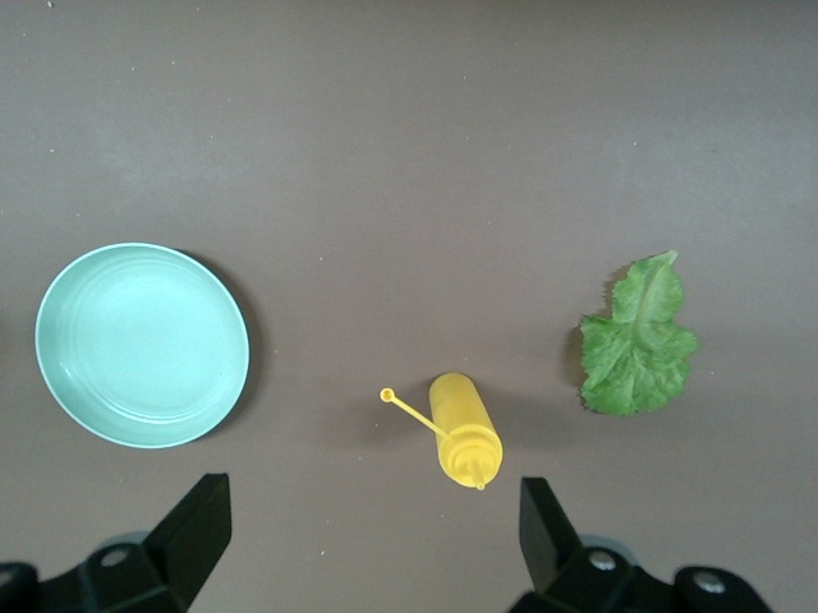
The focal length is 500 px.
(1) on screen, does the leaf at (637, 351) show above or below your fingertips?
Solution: above
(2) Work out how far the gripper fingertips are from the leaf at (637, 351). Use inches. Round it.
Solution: 15
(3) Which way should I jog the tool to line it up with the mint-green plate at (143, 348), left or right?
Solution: left
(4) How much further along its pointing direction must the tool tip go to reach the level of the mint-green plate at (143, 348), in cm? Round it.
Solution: 32
